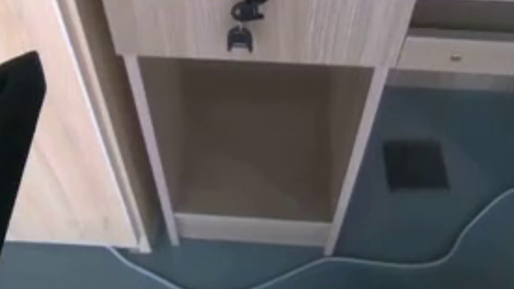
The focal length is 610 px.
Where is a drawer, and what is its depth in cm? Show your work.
Position in the image: (323, 28)
Edge pixels: (109, 19), (405, 31)
Size in the image = √((405 - 109)² + (31 - 19)²) = 296 px
Real size ≈ 29.4 cm
Distance = focal length · real size / size in the image = 610 · 29.4 / 296 = 60.6 cm
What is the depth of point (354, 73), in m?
0.810
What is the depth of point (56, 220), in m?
0.957
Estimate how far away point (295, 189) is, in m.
1.040
